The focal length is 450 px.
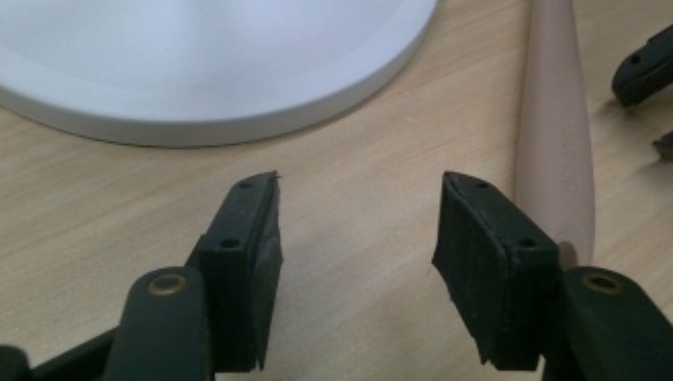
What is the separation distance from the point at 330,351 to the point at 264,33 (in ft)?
0.349

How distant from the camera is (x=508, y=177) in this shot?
0.155 meters

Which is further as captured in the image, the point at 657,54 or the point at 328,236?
the point at 657,54

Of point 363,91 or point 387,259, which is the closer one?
point 387,259

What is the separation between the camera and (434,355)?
12.2 cm

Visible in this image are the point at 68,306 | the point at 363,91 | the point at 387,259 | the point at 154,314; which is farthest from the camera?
the point at 363,91

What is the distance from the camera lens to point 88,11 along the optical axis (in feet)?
0.476

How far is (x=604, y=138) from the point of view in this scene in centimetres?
17.1

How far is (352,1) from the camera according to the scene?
0.553 feet

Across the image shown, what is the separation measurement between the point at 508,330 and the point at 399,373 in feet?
0.174

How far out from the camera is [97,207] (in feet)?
0.410

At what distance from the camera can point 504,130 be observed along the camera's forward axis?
0.165 meters

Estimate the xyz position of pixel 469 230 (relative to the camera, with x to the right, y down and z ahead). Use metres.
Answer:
(0.024, 0.007, 0.083)

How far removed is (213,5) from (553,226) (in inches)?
5.24

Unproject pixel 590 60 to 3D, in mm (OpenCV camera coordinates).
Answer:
(108, -55, 191)

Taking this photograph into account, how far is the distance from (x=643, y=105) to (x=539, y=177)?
7.6 cm

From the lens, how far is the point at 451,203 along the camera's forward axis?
0.299ft

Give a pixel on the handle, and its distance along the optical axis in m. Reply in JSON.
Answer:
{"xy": [555, 107], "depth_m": 0.159}
